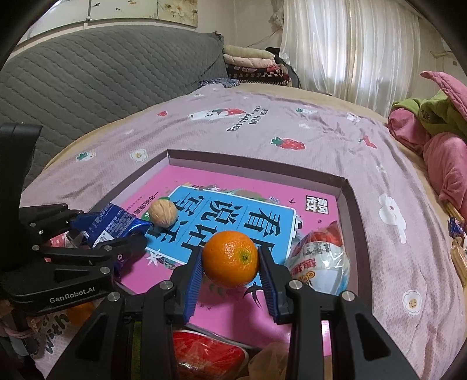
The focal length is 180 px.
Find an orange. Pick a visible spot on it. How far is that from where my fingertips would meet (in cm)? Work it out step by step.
Where the fingertips would meet: pixel (233, 254), depth: about 12.9 cm
Orange: pixel (231, 259), depth: about 10.1 cm
Forward = object depth - fingertip depth = 10.1 - 12.9 = -2.8 cm
Right of the fingertips: about -0.2 cm
Down from the fingertips: about -0.5 cm
Distance = sqrt(forward^2 + right^2 + down^2) = sqrt((-2.8)^2 + (-0.2)^2 + (-0.5)^2) = 2.9 cm
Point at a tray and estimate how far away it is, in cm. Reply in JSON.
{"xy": [347, 187], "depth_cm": 20.9}
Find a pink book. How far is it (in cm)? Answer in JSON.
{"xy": [233, 216], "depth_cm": 20.6}
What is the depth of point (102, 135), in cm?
46.6
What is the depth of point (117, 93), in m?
0.589
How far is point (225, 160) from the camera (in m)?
0.274
